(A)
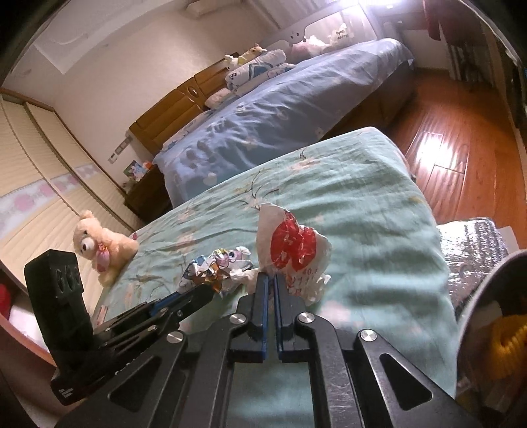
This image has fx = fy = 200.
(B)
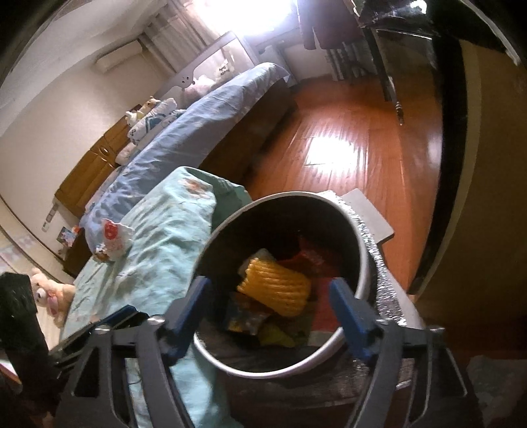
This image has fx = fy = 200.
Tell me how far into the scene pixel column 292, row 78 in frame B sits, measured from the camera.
77.3 in
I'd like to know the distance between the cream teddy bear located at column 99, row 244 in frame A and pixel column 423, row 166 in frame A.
49.3 in
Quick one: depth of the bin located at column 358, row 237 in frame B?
6.1 in
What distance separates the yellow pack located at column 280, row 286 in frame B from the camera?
8.5 in
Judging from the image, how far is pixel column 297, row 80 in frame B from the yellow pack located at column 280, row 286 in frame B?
104.0 in
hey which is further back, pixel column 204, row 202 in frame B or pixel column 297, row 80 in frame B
Pixel column 297, row 80 in frame B
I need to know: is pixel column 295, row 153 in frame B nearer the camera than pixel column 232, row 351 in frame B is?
No
